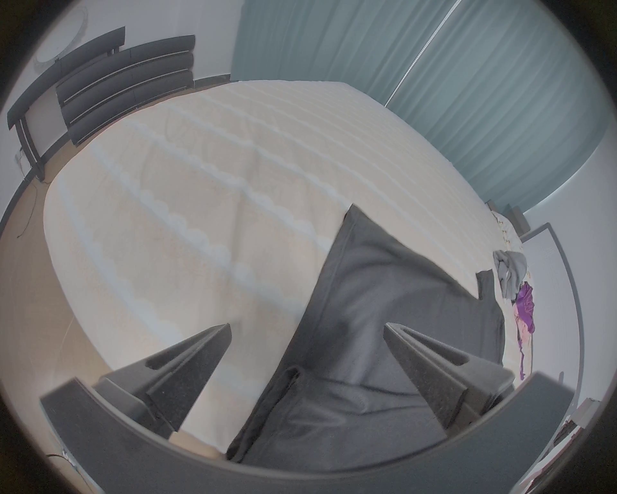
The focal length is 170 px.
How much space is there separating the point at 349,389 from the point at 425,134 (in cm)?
164.2

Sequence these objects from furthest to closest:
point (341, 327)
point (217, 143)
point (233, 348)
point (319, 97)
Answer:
point (319, 97) → point (217, 143) → point (341, 327) → point (233, 348)

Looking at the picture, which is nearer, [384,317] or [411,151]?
[384,317]

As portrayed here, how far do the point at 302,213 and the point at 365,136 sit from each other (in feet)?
1.144

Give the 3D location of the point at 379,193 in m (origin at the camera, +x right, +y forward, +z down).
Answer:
(0.124, 0.268, -0.094)

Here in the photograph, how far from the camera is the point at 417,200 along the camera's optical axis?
0.318 metres

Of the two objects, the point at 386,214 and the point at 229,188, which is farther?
the point at 386,214

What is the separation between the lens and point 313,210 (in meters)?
0.199

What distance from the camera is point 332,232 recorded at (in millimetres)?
195

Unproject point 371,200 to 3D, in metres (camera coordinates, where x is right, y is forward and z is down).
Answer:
(0.100, 0.249, -0.074)

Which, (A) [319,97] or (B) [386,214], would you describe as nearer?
(B) [386,214]

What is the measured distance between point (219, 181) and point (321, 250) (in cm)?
14.1

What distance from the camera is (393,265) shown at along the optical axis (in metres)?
0.196

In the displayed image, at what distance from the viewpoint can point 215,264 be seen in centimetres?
13.4

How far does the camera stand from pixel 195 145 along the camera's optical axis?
0.598ft

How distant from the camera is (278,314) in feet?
0.451

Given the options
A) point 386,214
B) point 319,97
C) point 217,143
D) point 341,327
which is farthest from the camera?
point 319,97

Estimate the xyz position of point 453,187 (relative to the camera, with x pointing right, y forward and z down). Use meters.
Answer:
(0.619, 0.542, -0.254)

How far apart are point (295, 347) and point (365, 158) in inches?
13.69

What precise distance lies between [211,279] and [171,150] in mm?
191

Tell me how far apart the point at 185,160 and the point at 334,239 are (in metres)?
0.212

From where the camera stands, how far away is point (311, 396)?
0.363ft

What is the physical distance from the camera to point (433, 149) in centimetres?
74.1
